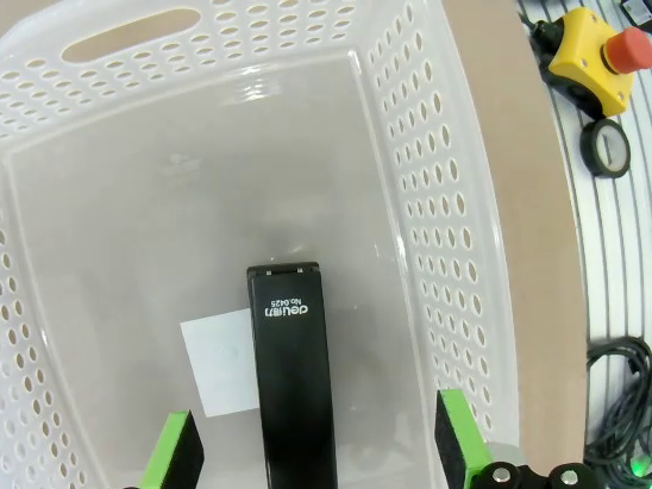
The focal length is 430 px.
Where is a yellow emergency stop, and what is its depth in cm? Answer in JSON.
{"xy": [595, 45], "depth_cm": 25.0}
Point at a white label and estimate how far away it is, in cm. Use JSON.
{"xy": [214, 363], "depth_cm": 20.5}
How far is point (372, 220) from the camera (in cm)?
19.6
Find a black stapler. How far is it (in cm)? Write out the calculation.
Pixel: (294, 406)
Edge pixels: (259, 407), (331, 400)
Size in pixels = √((331 - 259)² + (407 - 400)²) = 72 px
Actual size ≈ 2.8 cm
Distance = focal length × actual size / size in pixels = 430 × 2.8 / 72 = 16.7 cm
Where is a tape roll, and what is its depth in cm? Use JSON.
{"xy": [607, 145], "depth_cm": 29.9}
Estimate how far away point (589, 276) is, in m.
0.339
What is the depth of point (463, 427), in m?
0.105
